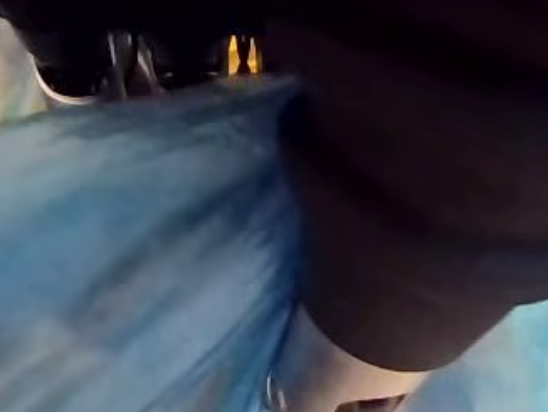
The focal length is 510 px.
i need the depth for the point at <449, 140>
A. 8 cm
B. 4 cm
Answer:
A.
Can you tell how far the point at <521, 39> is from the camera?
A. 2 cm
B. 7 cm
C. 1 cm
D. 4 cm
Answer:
B.
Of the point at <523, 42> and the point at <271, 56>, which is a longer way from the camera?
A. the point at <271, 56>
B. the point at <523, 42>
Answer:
A.
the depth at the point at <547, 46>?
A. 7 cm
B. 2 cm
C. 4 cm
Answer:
A.
